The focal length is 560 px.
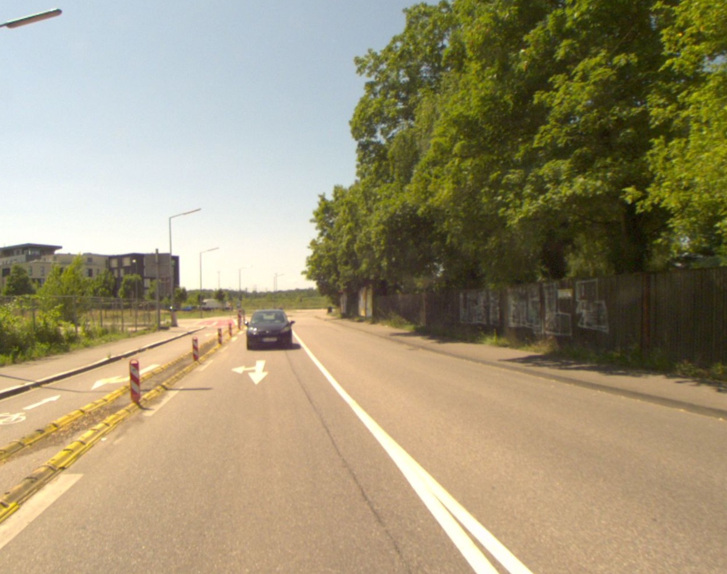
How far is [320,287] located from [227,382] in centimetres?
4666

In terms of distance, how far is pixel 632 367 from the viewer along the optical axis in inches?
511

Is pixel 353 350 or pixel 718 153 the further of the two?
pixel 353 350

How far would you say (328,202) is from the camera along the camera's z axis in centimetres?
5342

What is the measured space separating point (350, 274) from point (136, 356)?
22604 mm

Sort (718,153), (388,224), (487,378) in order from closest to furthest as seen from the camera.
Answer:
(718,153) → (487,378) → (388,224)

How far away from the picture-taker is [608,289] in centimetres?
1464

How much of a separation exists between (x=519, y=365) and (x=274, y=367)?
6269 millimetres

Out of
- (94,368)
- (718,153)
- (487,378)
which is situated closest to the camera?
(718,153)

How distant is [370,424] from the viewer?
8029 millimetres

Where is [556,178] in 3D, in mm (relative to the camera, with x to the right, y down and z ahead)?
(3850, -2253, 12675)

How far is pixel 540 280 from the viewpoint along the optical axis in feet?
67.6

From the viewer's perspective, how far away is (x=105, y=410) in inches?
342

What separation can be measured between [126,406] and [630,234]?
1253 cm

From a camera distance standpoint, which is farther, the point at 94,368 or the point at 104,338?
the point at 104,338

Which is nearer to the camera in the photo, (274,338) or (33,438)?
(33,438)

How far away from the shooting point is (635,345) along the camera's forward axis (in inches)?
541

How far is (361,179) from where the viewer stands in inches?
1042

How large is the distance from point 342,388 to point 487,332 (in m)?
11.3

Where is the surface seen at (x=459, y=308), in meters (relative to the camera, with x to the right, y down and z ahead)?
(3.78, 0.95, 24.73)

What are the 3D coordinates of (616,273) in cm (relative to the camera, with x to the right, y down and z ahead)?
(629, -32, 1578)

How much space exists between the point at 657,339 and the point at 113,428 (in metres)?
11.3

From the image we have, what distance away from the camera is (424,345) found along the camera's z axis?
20857mm
